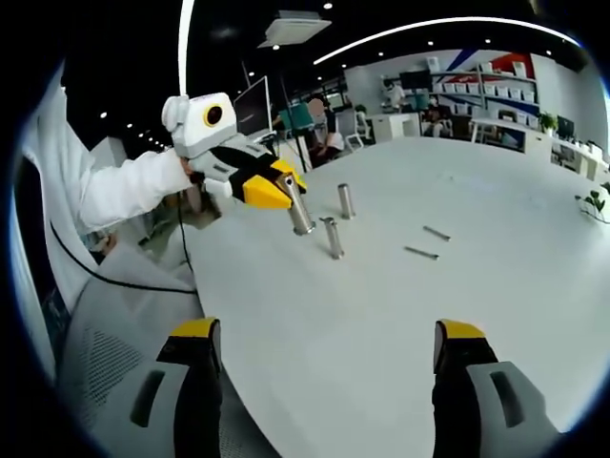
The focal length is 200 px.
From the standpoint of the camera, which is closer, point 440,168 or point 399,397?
point 399,397

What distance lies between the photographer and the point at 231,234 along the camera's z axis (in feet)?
1.507

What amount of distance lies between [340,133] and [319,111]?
0.678 metres

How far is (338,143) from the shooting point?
2297mm

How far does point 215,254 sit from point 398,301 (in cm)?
36.4

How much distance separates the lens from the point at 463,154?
569mm

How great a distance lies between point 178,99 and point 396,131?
3620 millimetres

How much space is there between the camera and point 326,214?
0.417m

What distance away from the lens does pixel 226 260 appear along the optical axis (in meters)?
0.364

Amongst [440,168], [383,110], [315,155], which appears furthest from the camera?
[383,110]

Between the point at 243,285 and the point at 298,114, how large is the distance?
186.6 centimetres

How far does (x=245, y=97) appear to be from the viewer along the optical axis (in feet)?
2.399

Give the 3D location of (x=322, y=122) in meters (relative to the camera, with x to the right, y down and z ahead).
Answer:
(0.059, -1.161, 1.887)

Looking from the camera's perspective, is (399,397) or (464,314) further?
(464,314)

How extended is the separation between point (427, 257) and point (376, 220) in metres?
0.126

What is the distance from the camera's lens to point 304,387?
148mm

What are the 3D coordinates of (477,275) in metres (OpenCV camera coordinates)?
(0.199, 0.051, 0.191)

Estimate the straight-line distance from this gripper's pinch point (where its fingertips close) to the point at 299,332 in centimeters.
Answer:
9.4

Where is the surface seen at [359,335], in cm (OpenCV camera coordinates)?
(4.3, 10.2, 18.4)

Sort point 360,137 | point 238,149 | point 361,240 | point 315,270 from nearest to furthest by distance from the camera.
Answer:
point 238,149, point 315,270, point 361,240, point 360,137

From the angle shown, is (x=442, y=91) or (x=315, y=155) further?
(x=442, y=91)

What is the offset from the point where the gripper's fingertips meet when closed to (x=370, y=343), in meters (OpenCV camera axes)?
(0.048, 0.045, 0.047)

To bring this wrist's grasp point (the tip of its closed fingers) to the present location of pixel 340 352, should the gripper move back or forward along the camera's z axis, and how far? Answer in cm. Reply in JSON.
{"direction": "forward", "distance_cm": 4.8}

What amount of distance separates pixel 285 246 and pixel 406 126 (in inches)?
152.80

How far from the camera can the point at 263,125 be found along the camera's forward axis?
0.699 meters

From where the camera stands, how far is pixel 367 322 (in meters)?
0.195

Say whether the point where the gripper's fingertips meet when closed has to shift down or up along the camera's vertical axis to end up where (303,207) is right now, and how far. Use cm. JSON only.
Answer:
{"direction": "up", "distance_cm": 8.8}
